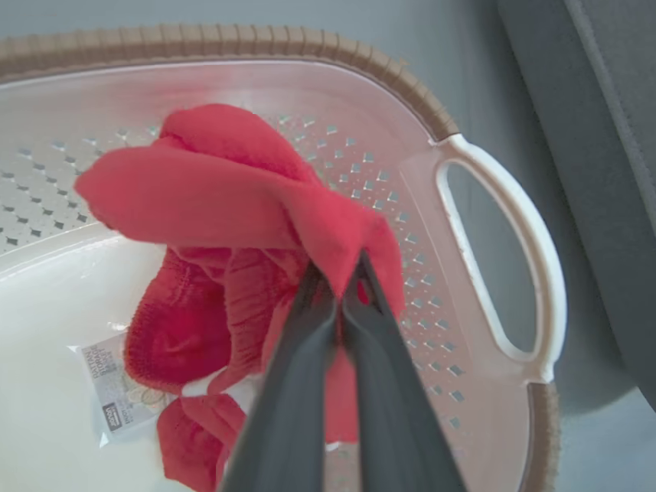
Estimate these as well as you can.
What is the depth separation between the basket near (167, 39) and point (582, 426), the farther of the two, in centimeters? 20.9 centimetres.
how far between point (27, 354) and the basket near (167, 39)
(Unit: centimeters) 20.6 centimetres.
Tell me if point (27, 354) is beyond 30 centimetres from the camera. No.
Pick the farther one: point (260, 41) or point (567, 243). Point (567, 243).
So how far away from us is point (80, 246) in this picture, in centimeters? 23.7 centimetres.
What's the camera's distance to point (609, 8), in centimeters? 23.9 centimetres.
